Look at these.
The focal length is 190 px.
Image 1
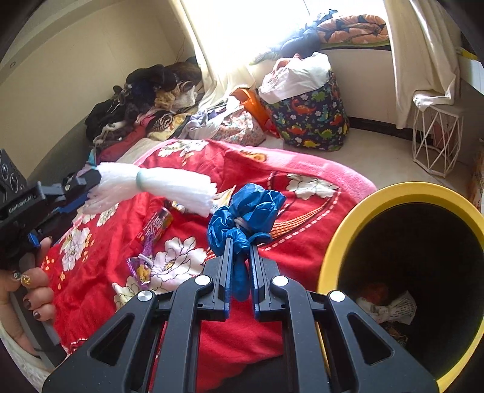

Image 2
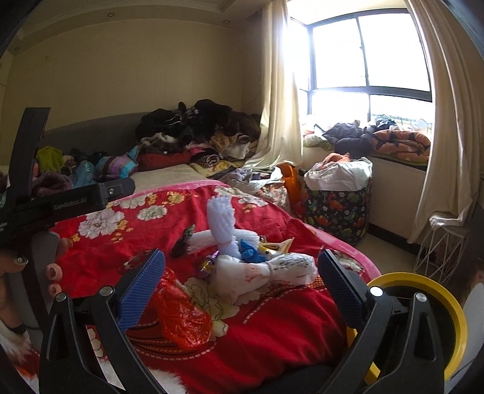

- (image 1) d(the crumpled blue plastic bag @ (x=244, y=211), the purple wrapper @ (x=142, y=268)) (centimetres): 18.7
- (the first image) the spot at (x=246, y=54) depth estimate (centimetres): 136.3
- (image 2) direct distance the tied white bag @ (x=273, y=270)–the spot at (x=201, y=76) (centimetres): 276.5
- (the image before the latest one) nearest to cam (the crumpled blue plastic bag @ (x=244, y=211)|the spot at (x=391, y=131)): crumpled blue plastic bag @ (x=244, y=211)
